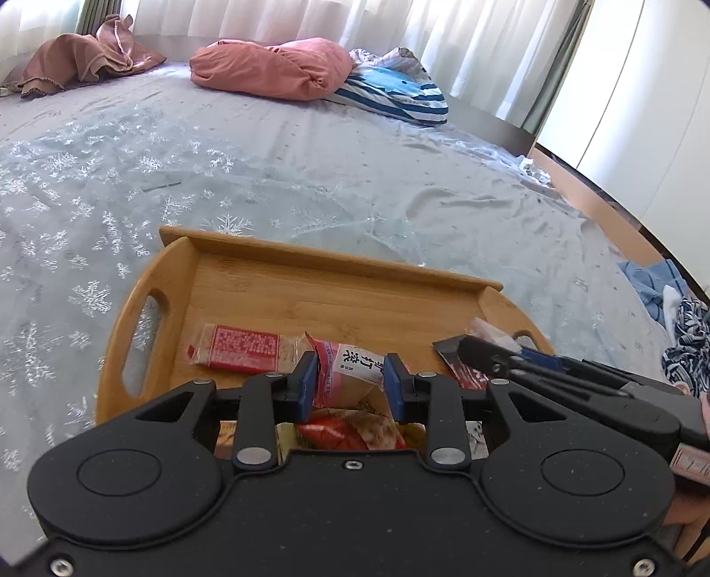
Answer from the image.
**Of the bed @ (266, 169) and the flat red packet @ (244, 353), which lies nearer to the camera?**
The flat red packet.

**how far apart the surface at (225, 135) and the wooden tray @ (337, 262)**
15.6 in.

**For this image, is the camera closer to the wooden tray @ (337, 262) or not, when compared with the pink-and-white snack packet @ (355, 364)?**
Nope.

**Depth check: which is nearer the camera, the surface at (421, 494) or the surface at (582, 194)?**
The surface at (421, 494).

**The surface at (505, 186): less than 49 in from camera?**
Yep.

**How far into the scene is the surface at (546, 98), counting from the camera?**
53.0 in.

**What's the z-distance of the surface at (225, 135) from the camera?**
20.9 in.

